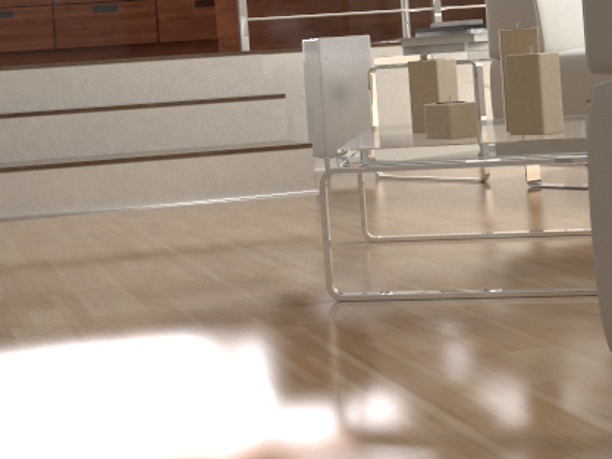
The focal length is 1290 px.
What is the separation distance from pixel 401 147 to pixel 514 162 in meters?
0.18

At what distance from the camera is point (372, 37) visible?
6.12m

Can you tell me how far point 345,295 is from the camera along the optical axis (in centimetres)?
217

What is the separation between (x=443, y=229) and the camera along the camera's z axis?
2976 mm

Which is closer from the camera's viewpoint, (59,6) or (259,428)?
(259,428)

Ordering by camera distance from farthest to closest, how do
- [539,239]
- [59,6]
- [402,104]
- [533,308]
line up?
[59,6] > [402,104] > [539,239] > [533,308]

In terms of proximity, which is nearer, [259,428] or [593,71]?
[593,71]

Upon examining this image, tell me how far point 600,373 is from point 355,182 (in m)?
2.60

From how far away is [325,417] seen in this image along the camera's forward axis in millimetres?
1487

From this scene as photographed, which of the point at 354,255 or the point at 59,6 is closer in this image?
the point at 354,255

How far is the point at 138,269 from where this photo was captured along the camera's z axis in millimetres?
2631

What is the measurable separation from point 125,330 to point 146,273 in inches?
21.9

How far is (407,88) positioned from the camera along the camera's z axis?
4828mm

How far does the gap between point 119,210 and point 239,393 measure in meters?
2.23

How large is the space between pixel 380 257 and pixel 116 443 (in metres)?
1.26

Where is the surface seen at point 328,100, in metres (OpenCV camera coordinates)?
(0.07, -0.44, 4.41)

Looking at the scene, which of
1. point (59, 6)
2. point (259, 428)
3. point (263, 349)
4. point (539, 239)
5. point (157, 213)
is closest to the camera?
point (259, 428)

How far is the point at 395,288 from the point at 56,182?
67.7 inches

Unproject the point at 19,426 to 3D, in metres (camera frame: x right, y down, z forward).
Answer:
(-0.33, 0.23, 1.50)

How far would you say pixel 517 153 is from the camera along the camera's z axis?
210cm

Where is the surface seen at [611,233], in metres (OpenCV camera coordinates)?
(0.20, 0.00, 0.88)

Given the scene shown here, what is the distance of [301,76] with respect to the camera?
4697mm

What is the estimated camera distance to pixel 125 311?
2.17 m
